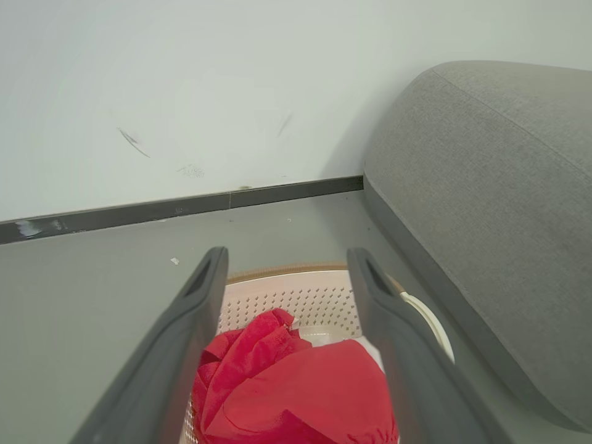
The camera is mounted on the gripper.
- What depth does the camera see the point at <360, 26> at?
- 454 millimeters
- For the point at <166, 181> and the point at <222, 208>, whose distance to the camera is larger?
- The point at <222, 208>
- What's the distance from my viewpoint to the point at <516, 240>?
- 365 millimeters
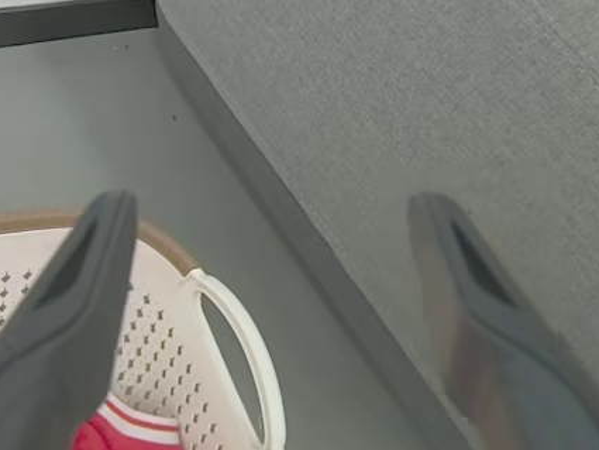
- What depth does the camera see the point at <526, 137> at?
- 363 millimeters
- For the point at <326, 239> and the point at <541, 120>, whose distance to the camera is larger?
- The point at <326, 239>
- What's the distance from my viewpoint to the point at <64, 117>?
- 612 millimeters
